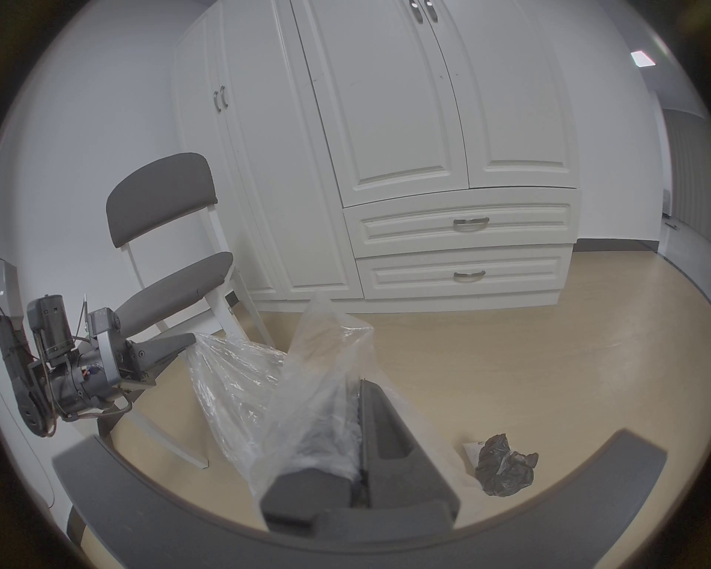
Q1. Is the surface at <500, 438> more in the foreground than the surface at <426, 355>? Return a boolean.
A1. True

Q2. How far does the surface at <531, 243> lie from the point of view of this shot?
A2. About 46.8 cm.

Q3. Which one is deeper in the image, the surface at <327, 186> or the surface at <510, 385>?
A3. The surface at <327, 186> is further away.

